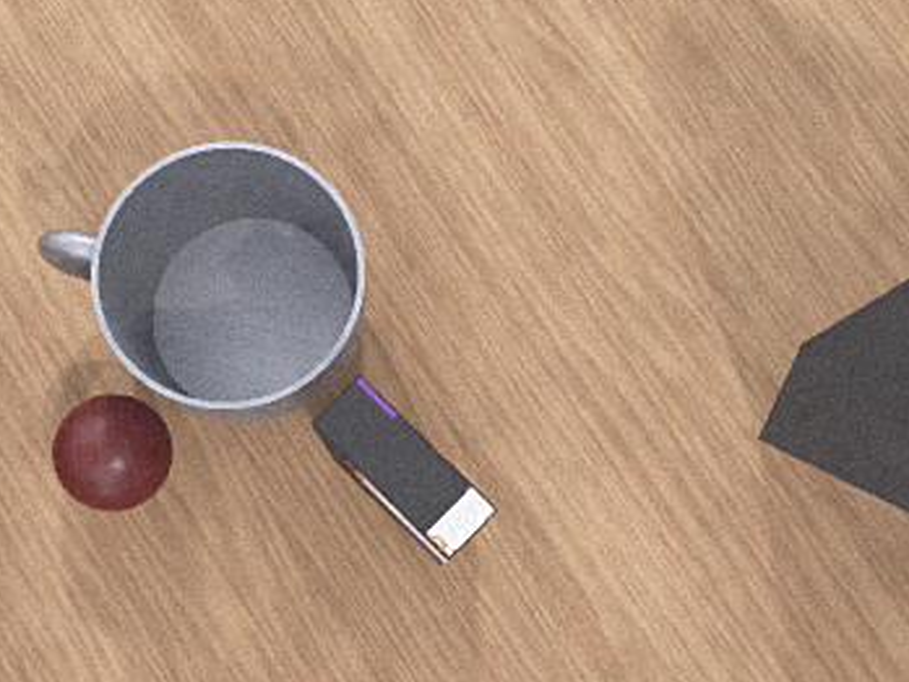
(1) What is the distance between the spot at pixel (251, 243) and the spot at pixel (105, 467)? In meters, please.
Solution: 0.107
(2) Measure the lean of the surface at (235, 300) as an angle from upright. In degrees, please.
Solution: 90
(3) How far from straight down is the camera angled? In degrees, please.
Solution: 10
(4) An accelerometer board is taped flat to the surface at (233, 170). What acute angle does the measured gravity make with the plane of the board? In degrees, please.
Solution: 2
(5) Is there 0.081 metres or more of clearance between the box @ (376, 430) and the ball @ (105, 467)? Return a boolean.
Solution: false
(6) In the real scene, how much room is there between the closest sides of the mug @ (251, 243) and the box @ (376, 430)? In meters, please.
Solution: 0.016
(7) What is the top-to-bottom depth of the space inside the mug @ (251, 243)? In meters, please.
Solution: 0.076
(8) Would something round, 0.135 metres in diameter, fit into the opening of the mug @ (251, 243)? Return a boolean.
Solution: false
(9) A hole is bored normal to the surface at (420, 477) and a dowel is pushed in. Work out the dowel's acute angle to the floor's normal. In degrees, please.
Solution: 0
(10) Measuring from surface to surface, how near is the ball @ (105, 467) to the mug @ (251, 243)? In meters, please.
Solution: 0.008
